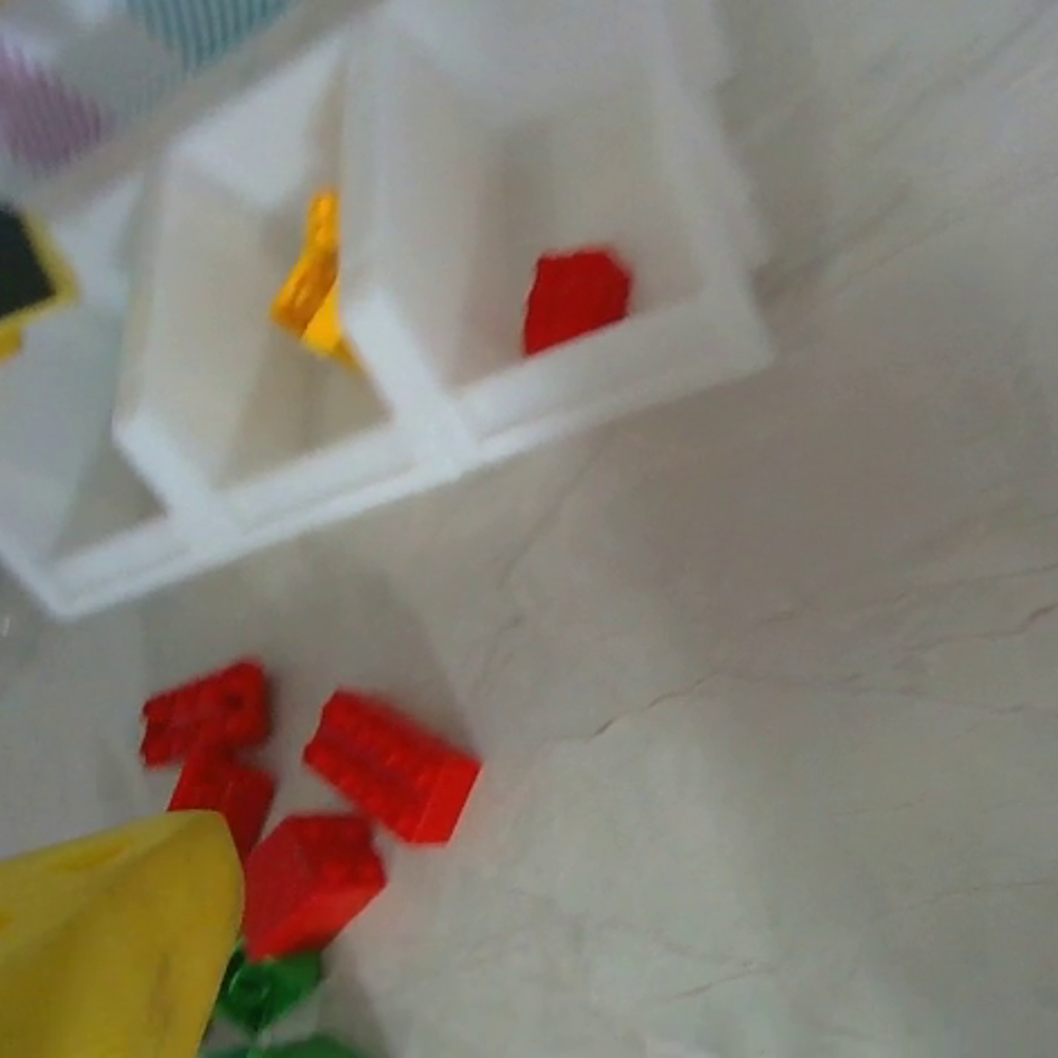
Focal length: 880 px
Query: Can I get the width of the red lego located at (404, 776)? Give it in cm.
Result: 3.3 cm
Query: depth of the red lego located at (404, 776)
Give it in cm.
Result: 29.4 cm
